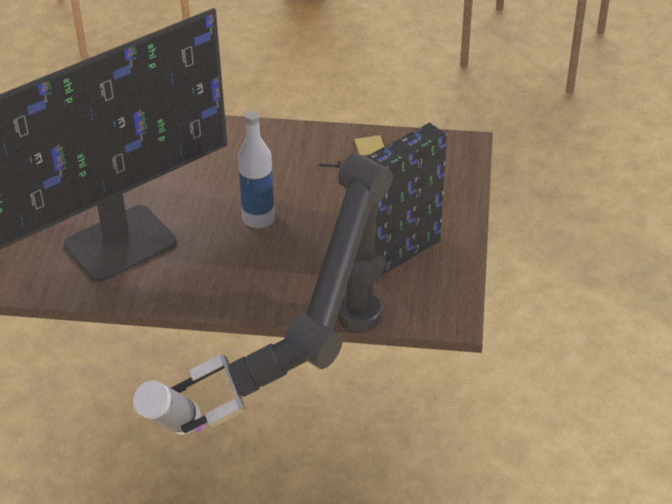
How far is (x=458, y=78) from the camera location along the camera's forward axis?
4.58 m

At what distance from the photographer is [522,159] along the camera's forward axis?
13.974 ft

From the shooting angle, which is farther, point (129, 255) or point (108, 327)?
point (108, 327)

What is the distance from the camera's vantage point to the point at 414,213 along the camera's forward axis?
2.92m

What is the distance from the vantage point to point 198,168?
127.94 inches

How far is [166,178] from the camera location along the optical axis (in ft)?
10.57

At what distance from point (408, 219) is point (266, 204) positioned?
34.6cm

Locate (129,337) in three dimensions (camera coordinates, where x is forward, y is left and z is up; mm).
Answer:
(3722, 575, -237)

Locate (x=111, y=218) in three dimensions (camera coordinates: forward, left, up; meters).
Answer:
(3.003, 0.505, 0.076)

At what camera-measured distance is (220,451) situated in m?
3.43

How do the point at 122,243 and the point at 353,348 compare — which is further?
the point at 353,348

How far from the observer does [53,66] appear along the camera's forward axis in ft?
15.26

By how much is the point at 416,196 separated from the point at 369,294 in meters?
0.25

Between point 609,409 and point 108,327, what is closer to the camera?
point 609,409

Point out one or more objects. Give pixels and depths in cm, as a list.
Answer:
- bottle (165, 407): 236.7 cm

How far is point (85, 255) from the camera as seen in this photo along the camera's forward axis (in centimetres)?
301.8

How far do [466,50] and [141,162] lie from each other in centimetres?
190.9

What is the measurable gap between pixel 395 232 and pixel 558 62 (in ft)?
6.35
